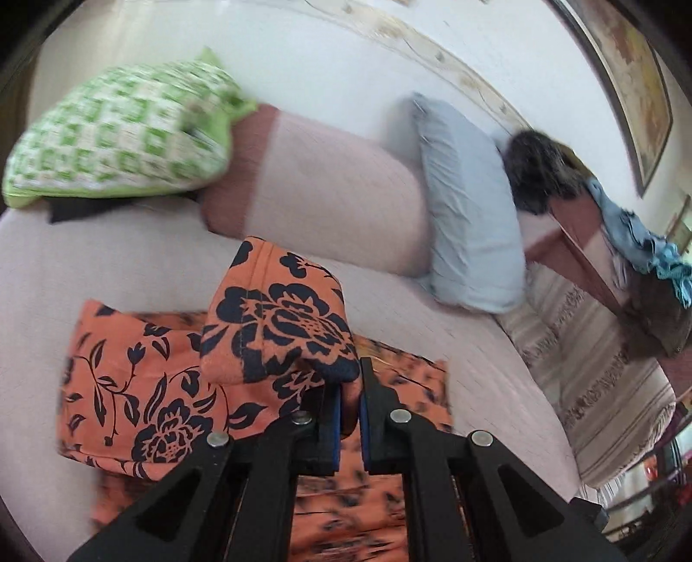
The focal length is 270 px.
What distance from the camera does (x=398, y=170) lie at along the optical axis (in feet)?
1.762

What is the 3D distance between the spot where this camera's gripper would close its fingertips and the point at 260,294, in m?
0.062

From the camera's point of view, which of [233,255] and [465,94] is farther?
[465,94]

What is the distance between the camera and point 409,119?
0.643 metres

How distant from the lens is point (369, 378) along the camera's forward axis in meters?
0.096

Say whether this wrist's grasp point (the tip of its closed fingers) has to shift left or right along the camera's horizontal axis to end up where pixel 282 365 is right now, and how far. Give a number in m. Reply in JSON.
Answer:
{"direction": "left", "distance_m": 0.018}

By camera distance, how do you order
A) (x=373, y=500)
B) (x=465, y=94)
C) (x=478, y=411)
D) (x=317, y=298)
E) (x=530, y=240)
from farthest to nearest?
1. (x=530, y=240)
2. (x=465, y=94)
3. (x=478, y=411)
4. (x=373, y=500)
5. (x=317, y=298)

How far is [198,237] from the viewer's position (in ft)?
1.288

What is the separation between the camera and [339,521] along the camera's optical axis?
0.556 feet

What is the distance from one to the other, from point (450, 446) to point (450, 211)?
56.5 centimetres

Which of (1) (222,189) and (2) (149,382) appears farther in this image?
(1) (222,189)

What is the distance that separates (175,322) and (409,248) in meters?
0.493

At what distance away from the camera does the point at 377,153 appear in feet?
1.731

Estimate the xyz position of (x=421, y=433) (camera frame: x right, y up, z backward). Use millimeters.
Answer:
(21, -38, -65)

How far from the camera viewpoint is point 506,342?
2.005 ft

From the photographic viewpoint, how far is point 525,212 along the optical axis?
2.372 feet

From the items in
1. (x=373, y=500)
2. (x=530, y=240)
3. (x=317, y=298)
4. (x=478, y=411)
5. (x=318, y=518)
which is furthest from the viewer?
(x=530, y=240)

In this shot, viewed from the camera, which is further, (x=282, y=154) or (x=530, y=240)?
(x=530, y=240)

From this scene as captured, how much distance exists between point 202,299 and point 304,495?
0.269 metres

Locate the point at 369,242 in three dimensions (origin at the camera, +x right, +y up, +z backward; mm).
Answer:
(52, 115, -556)

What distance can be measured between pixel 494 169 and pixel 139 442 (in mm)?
825

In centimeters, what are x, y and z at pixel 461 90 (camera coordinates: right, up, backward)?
(36.0, 63.6, -57.1)

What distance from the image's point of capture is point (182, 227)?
1.255ft

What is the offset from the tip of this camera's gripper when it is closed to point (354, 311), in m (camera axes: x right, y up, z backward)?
(0.016, 0.011, -0.310)

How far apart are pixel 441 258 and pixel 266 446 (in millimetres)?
572

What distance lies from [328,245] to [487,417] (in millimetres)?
457

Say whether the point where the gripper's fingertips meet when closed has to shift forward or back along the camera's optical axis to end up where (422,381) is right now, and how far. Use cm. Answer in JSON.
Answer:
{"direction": "forward", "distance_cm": 23.7}
